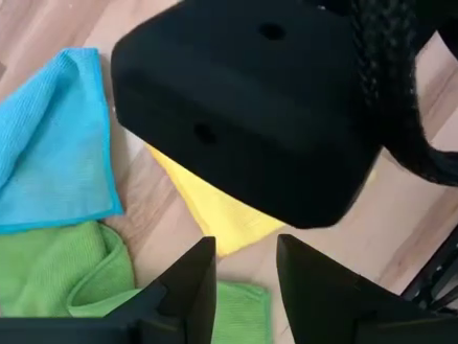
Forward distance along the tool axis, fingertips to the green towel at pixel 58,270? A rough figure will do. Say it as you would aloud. one hundred twenty-seven millimetres
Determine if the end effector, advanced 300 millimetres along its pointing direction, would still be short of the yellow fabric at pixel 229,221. no
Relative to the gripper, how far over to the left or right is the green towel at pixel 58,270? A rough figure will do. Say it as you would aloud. one hundred thirty millimetres to the left
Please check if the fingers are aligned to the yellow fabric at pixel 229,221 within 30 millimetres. no
